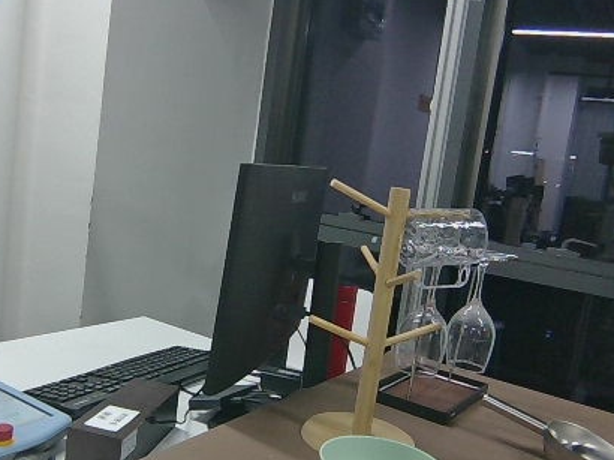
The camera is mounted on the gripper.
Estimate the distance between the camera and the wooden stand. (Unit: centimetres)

88.9 cm

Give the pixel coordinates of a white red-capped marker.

not in frame

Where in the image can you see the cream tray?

no cream tray visible

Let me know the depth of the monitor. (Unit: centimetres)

106.0 cm

